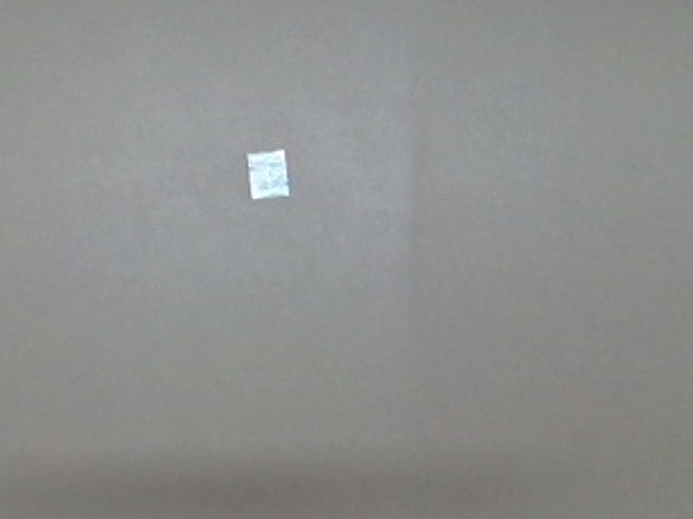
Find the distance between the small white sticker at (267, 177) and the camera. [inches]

22.4 inches

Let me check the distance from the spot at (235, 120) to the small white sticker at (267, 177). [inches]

1.6 inches

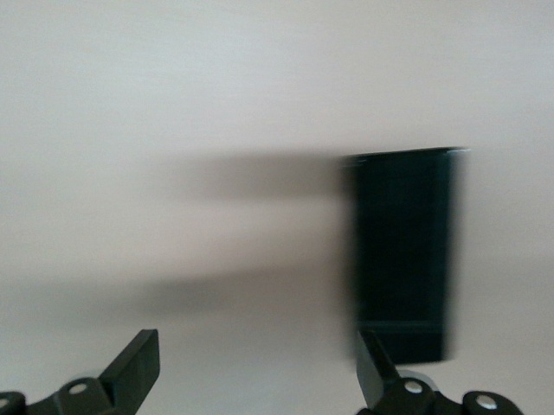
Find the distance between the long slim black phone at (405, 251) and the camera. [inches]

8.7 inches

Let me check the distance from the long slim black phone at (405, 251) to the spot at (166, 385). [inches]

8.1 inches

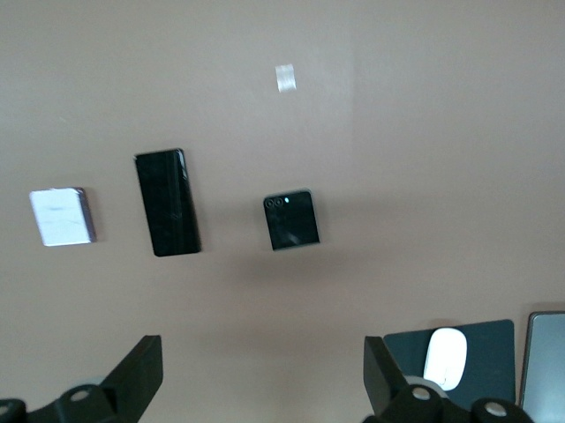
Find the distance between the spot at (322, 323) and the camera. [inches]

21.6 inches

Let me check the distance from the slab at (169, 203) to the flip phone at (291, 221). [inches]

7.2 inches

